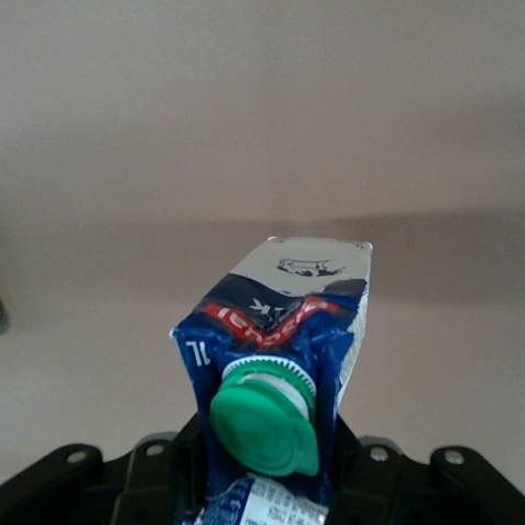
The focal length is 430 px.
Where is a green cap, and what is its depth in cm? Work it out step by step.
Position in the image: (263, 403)
Opposite edges: (261, 356), (265, 474)
Size in the image = √((265 - 261)² + (474 - 356)²) = 118 px
True size ≈ 3.3 cm
Distance = focal length · true size / size in the image = 430 · 3.3 / 118 = 12.0 cm
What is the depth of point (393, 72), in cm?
32.3
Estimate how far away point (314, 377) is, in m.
0.123
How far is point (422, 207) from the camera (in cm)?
36.7
